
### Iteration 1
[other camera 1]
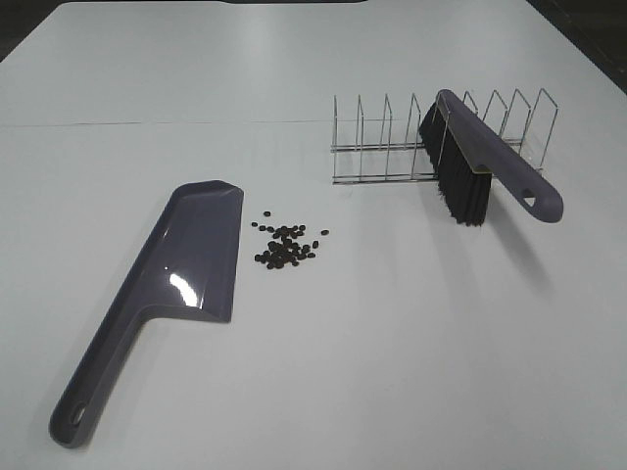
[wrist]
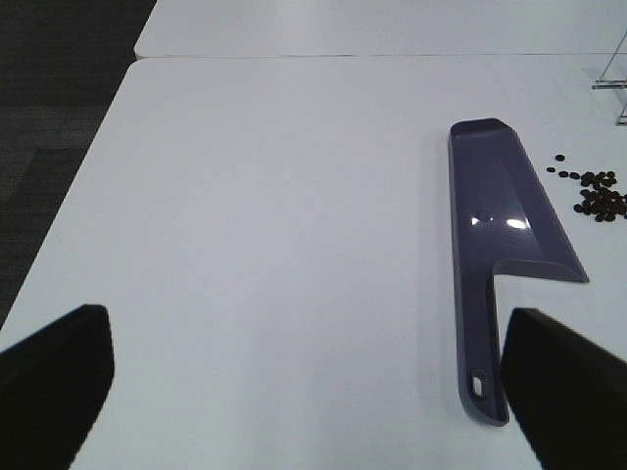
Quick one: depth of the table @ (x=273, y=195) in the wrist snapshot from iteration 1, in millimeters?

503


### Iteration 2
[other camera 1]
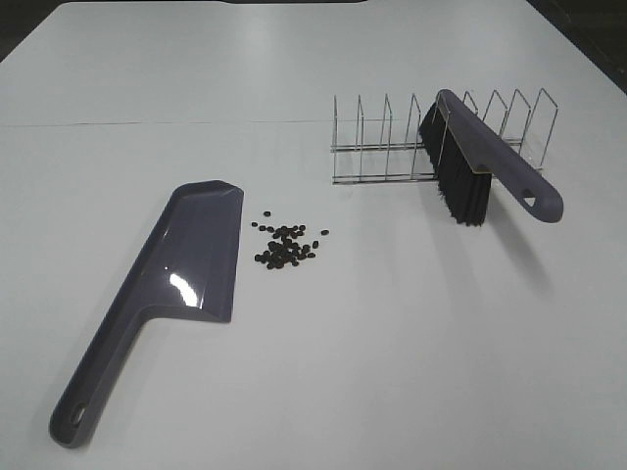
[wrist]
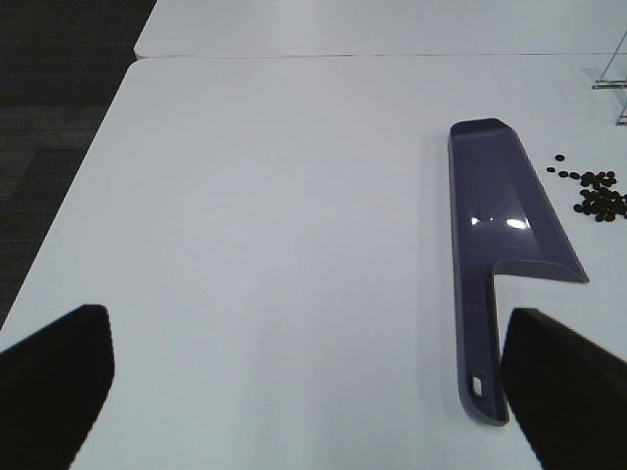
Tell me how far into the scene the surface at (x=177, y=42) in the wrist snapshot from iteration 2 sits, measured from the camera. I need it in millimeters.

712

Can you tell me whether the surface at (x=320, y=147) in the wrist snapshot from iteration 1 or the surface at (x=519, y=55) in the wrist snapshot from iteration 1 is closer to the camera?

surface at (x=320, y=147) in the wrist snapshot from iteration 1


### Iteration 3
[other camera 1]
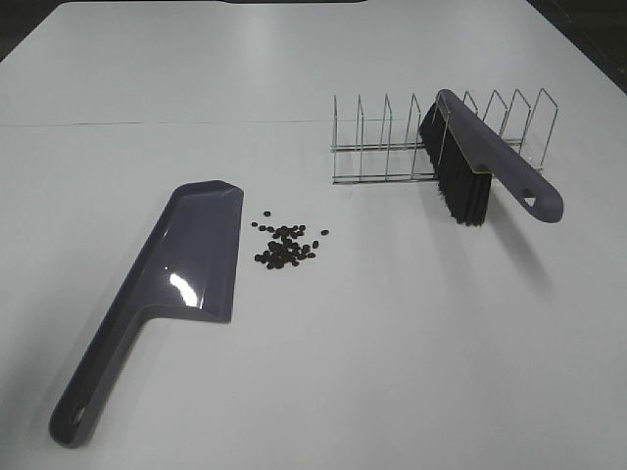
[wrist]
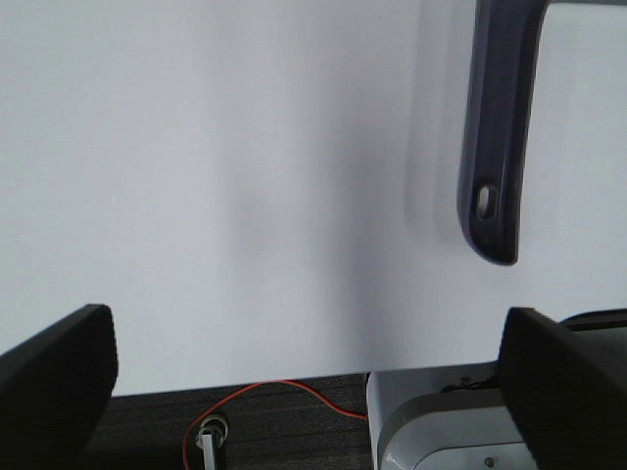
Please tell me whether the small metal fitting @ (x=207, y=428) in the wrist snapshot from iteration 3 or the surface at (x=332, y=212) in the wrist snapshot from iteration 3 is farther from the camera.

small metal fitting @ (x=207, y=428) in the wrist snapshot from iteration 3

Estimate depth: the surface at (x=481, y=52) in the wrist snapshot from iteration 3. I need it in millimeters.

273

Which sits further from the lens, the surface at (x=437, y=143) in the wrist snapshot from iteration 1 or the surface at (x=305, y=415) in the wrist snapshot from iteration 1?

surface at (x=437, y=143) in the wrist snapshot from iteration 1

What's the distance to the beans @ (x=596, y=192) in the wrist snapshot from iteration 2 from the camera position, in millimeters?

500

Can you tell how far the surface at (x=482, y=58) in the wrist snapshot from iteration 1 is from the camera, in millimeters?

672

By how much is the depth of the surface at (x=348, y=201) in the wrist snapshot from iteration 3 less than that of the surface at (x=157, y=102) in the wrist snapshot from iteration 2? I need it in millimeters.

330

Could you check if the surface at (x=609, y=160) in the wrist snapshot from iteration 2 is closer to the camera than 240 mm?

Nope

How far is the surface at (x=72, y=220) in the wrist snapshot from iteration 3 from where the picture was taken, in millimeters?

292

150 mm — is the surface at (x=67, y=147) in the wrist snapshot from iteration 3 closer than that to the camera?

Nope

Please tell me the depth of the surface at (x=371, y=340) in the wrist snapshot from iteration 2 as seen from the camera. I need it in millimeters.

393

